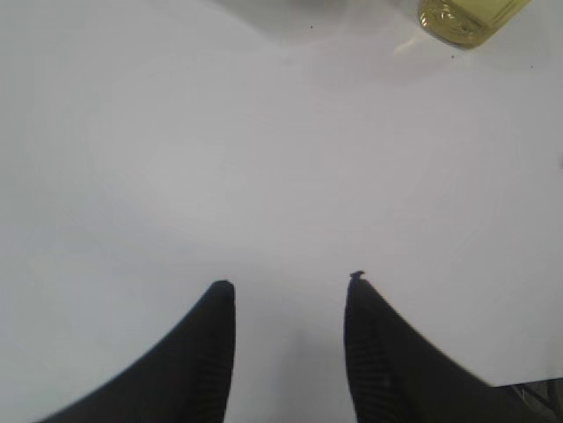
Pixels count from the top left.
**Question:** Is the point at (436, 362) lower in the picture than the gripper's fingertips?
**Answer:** yes

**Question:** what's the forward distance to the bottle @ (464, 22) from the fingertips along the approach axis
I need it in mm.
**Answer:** approx. 257 mm

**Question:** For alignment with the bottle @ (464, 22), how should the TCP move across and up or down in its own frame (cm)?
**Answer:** 13.4 cm to the right, then 7.7 cm up

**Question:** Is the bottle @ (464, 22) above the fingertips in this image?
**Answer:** yes

